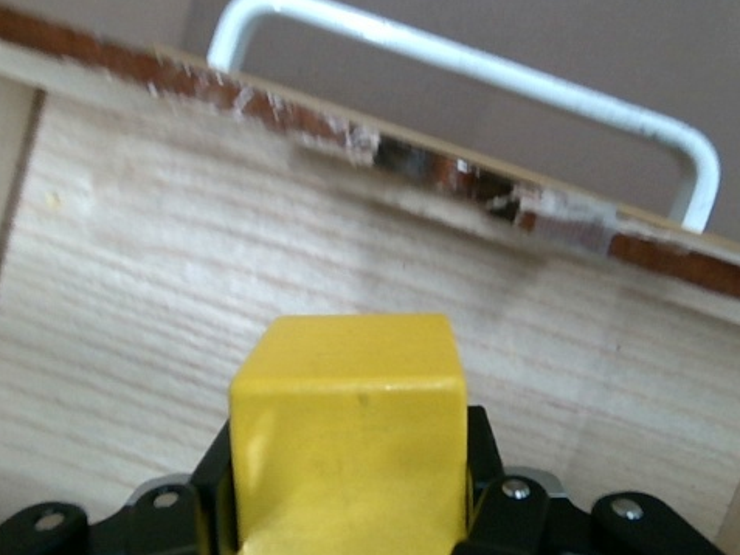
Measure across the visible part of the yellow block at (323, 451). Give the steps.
Physical size ≈ 4.7 cm
Opposite edges: (233, 451), (464, 451)
Apparent size = 464 − 233 = 231 px
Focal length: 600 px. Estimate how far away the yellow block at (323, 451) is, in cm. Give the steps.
Depth = focal length × physical size ÷ apparent size = 600 × 4.7 ÷ 231 = 12.2 cm
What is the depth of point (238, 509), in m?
0.125
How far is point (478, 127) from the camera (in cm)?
32.9
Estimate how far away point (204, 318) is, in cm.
22.7
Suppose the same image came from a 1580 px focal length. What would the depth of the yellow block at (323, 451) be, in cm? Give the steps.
Depth = focal length × physical size ÷ apparent size = 1580 × 4.7 ÷ 231 = 32.1 cm
